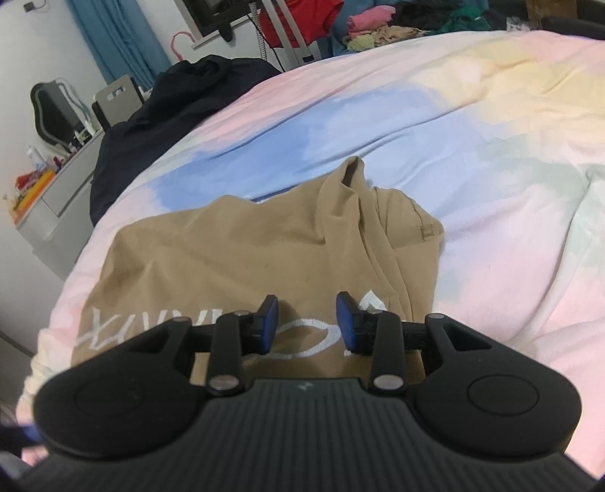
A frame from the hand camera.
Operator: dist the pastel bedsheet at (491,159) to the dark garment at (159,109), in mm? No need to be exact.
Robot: 574
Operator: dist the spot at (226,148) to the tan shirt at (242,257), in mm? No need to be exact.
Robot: 268
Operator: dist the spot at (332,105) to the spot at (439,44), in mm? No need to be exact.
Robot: 292
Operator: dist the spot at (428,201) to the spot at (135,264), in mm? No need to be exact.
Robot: 248
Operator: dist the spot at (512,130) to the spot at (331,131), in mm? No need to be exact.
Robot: 215
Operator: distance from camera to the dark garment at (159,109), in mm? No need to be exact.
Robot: 478
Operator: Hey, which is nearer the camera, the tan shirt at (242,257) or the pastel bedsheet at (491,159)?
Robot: tan shirt
